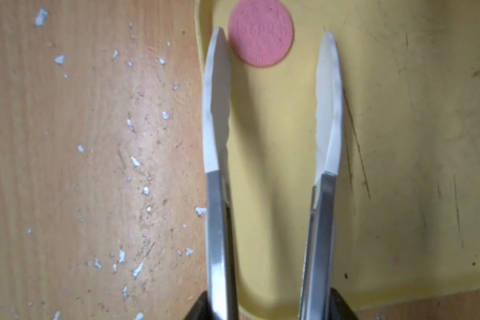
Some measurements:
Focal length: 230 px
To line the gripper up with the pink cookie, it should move 0.4cm left and 10.3cm up.
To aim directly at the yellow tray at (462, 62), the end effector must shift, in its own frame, up.
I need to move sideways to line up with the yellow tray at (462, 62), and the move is 14.5cm right.
